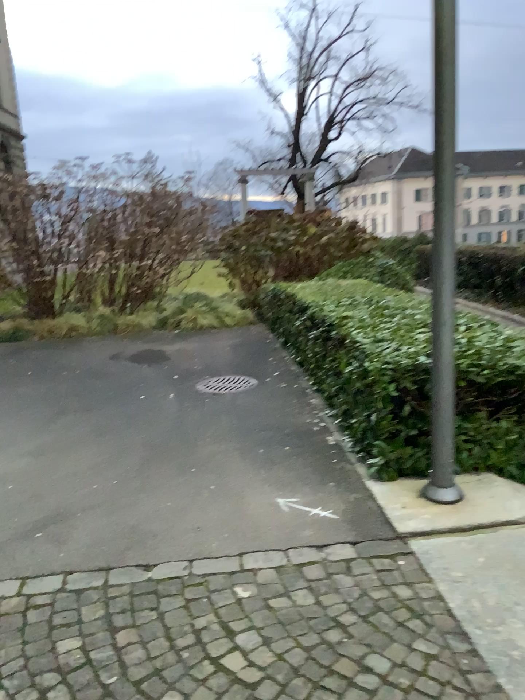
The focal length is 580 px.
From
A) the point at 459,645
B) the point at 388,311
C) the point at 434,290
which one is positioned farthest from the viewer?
the point at 388,311

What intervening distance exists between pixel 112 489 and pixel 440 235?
2310 mm

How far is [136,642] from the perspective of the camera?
7.11ft

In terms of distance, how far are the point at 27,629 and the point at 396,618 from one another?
1.43 m

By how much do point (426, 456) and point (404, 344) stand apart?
766 millimetres

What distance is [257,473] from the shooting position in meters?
3.56

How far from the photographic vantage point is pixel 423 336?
12.6 ft

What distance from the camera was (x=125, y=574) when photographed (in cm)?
257

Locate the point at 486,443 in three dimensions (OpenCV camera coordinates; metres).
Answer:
(1.30, 0.58, 3.36)

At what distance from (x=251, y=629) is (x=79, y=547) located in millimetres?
1035

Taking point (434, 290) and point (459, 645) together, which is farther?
point (434, 290)

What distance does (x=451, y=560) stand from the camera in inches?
102

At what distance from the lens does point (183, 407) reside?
494cm

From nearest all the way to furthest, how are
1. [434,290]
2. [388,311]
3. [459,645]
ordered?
[459,645], [434,290], [388,311]

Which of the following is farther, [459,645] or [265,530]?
[265,530]

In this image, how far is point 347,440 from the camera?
3949mm

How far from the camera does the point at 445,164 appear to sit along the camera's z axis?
2656mm

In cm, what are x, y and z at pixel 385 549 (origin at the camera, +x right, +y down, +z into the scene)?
(58, 96, 269)

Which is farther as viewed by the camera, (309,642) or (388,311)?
(388,311)

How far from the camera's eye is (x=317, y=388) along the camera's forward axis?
16.0ft

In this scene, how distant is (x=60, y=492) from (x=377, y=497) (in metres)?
1.83

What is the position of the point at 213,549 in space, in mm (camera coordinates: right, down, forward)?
(-227, 978, 2742)

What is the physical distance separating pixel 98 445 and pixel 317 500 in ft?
5.78
